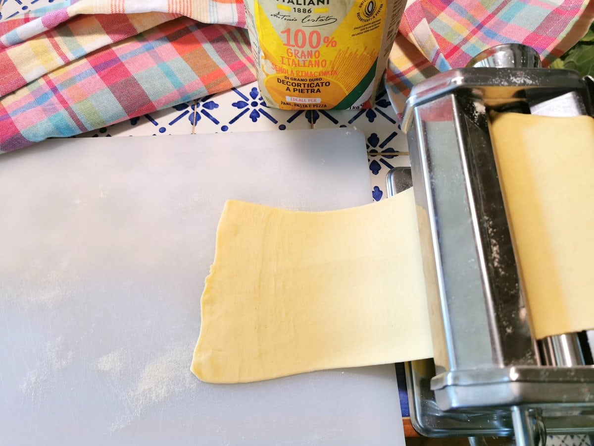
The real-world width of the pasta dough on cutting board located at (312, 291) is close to 11.0 cm.
